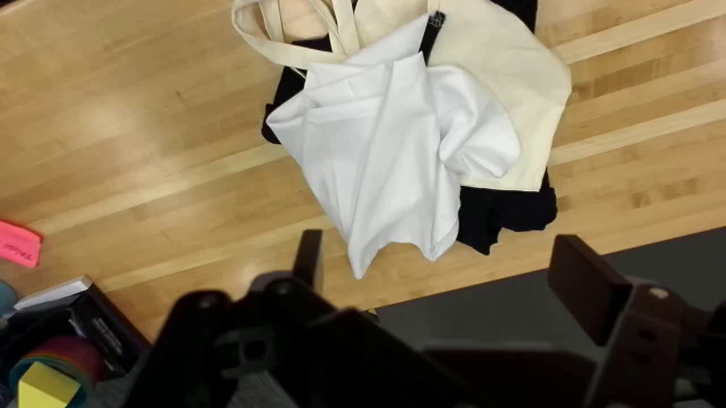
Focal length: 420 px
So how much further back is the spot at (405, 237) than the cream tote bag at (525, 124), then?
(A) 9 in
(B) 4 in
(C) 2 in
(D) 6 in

B

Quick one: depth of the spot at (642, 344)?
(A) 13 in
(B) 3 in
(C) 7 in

B

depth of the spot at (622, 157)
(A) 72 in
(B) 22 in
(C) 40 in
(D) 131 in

B

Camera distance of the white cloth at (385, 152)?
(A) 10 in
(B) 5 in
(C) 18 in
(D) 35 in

C

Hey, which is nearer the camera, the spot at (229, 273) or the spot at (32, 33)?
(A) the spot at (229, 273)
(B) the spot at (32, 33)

B

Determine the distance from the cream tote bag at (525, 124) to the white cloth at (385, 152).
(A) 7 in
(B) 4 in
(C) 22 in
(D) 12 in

A

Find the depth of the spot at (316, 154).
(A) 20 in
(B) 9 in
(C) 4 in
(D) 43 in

A

